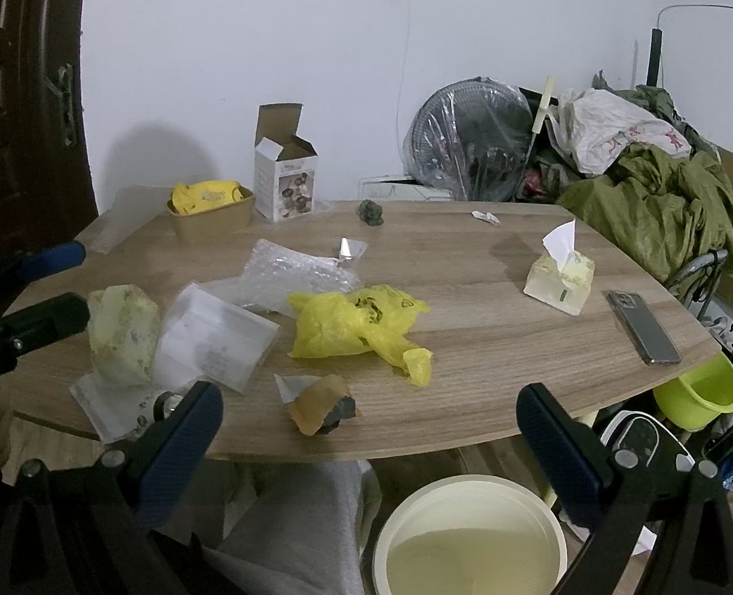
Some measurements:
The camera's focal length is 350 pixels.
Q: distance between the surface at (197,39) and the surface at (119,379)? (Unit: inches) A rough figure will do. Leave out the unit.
31
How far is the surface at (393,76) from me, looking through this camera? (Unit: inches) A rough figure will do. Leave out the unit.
33
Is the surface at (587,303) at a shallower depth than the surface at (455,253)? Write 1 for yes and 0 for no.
1
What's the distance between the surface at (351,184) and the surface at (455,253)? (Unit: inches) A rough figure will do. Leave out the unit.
21
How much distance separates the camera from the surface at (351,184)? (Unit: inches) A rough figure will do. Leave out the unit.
39
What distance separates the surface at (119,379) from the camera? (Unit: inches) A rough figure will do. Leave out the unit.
11
